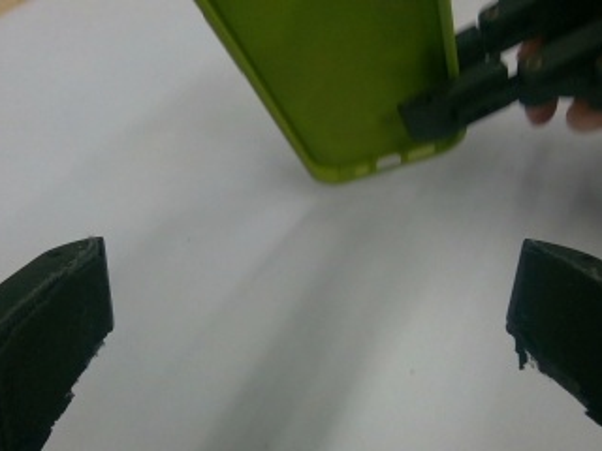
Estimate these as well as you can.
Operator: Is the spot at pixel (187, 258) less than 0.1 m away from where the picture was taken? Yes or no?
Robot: no
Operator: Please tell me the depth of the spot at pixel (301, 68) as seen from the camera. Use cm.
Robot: 16.4 cm
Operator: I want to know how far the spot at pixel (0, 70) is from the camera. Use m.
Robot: 0.263 m
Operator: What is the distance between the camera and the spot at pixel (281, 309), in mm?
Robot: 197 mm
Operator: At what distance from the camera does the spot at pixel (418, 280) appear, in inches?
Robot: 8.5 in
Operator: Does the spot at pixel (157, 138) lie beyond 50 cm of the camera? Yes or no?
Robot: no
